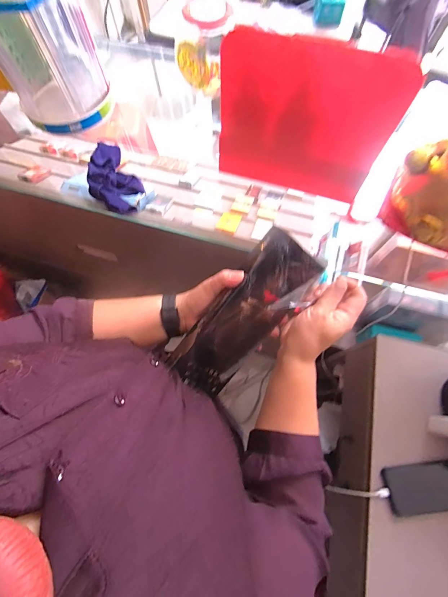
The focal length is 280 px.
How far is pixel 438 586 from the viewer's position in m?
0.57

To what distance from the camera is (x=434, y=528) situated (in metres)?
0.66

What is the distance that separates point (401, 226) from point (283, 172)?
243 mm

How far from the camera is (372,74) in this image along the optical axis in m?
0.35

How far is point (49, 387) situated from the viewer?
0.745 feet

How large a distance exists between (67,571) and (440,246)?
642 mm

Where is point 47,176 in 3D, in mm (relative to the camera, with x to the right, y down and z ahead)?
(-583, -405, 897)

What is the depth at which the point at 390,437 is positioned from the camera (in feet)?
1.98

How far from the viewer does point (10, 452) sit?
0.18 m

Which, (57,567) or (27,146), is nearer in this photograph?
(57,567)

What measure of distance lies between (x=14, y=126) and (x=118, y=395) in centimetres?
155.3

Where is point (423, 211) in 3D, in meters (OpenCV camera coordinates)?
(0.339, -0.150, 0.484)

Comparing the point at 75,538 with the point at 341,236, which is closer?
the point at 75,538

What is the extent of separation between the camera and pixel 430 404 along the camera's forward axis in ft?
2.00

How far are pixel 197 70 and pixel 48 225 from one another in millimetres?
844

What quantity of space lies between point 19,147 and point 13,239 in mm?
352

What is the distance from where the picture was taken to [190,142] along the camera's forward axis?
2.20m

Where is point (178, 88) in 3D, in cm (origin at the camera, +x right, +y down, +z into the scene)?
(-34.2, -157.3, 203.5)

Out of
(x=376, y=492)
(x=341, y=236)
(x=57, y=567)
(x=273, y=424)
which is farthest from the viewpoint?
(x=341, y=236)

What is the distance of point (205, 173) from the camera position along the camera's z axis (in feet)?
3.30

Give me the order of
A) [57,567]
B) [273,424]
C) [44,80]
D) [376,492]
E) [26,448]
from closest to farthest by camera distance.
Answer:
1. [57,567]
2. [26,448]
3. [273,424]
4. [376,492]
5. [44,80]

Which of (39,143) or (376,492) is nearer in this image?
(376,492)

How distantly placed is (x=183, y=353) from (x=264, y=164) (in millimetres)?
389
